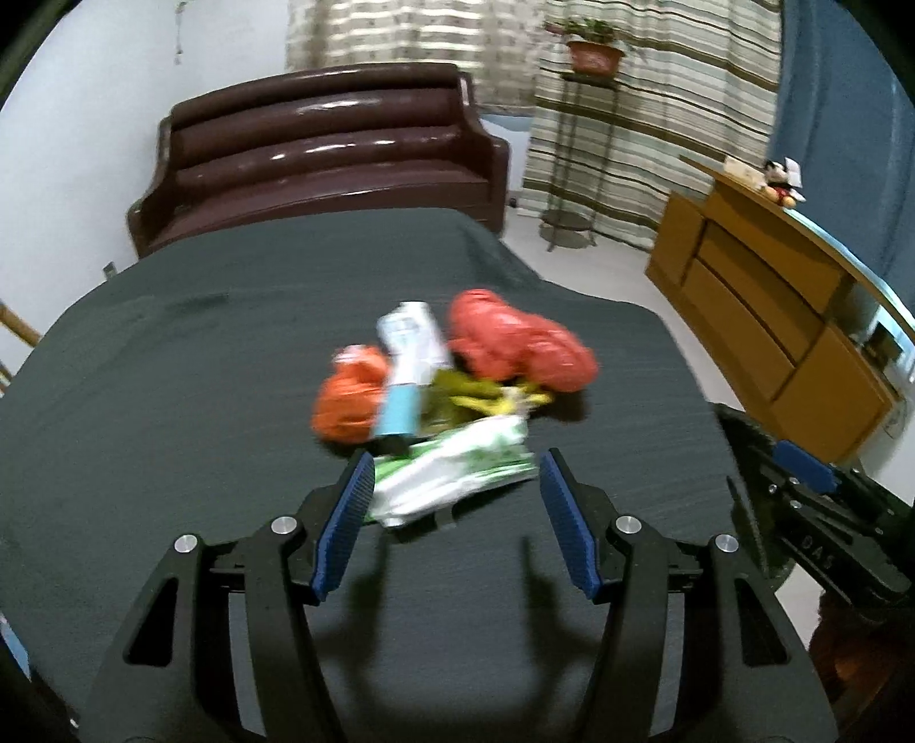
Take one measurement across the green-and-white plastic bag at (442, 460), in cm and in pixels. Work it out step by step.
Physical size: about 3.0 cm
Endpoints: (434, 437), (457, 500)
Size in pixels = sqrt((457 - 434)^2 + (500 - 437)^2) = 67 px
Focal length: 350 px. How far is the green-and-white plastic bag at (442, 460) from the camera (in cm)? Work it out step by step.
Depth = focal length * physical size / size in pixels = 350 * 3.0 / 67 = 15.7 cm
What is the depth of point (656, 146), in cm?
140.5
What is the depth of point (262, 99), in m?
1.272
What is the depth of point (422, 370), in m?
0.176
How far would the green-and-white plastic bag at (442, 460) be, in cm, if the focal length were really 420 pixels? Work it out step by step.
Depth = focal length * physical size / size in pixels = 420 * 3.0 / 67 = 18.8 cm
